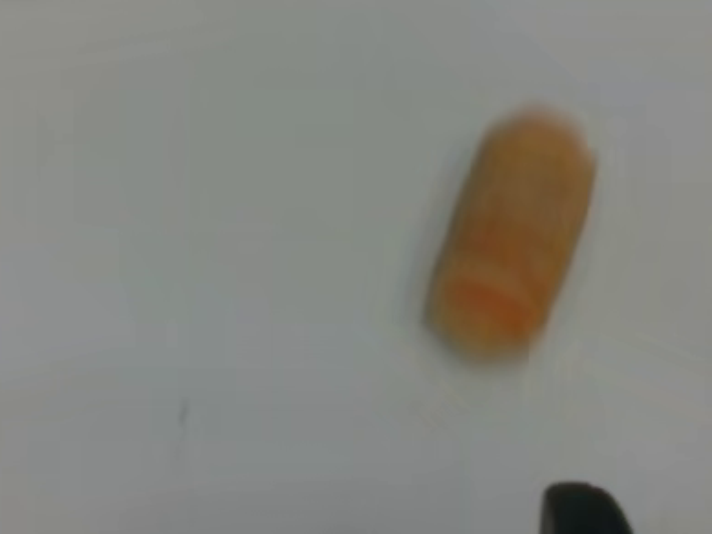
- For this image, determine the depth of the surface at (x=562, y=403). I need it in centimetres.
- 52.6 cm
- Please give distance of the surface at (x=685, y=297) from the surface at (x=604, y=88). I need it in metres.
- 0.153 m
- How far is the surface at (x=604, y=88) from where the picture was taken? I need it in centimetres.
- 65.9 cm
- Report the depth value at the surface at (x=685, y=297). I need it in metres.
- 0.566 m
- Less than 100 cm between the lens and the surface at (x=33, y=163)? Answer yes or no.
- yes
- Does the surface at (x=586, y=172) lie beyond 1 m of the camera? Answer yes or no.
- no
